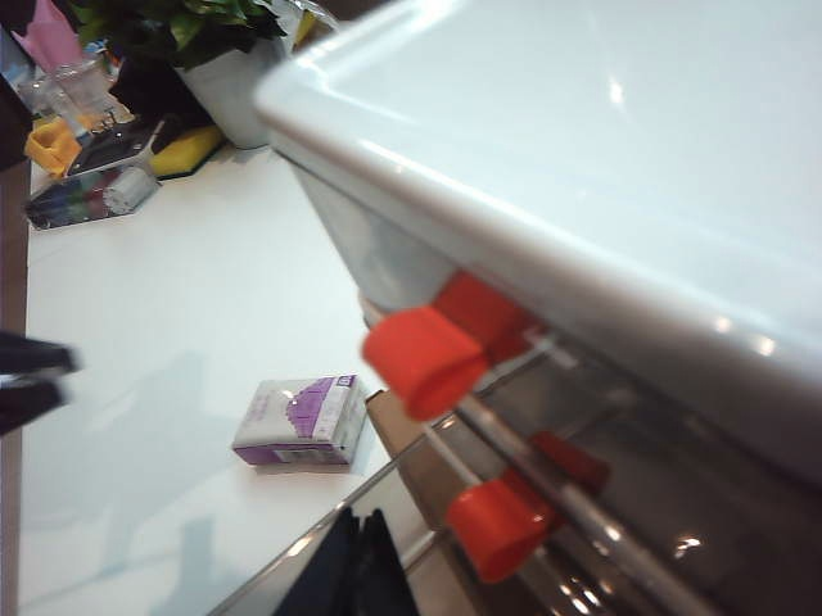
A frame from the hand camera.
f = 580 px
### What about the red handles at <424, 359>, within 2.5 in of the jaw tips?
yep

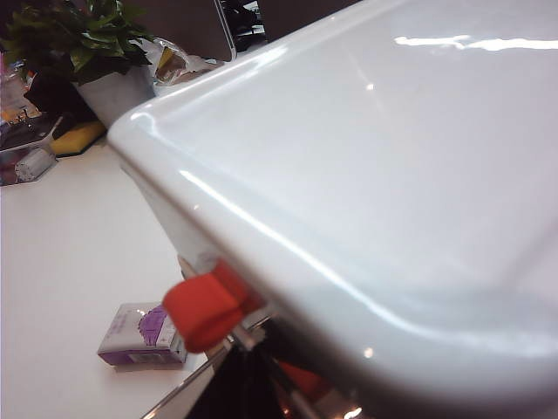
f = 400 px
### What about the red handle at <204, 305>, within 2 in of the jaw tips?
yep

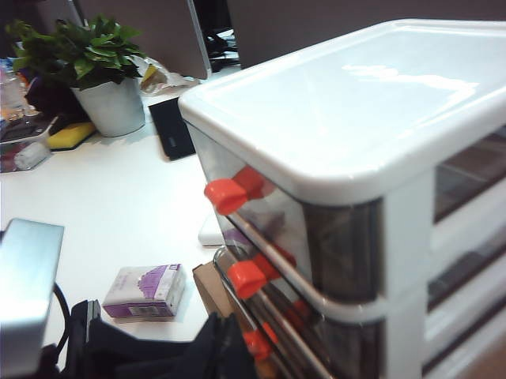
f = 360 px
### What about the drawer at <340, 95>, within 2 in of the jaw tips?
nope

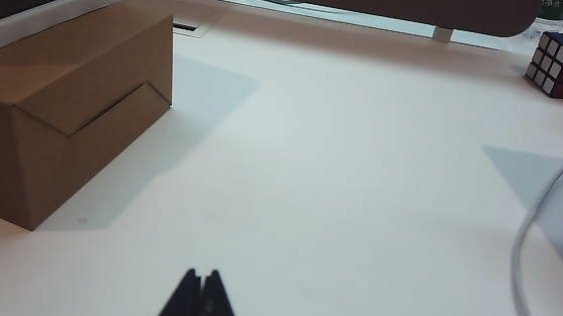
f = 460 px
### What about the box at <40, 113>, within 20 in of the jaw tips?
yep

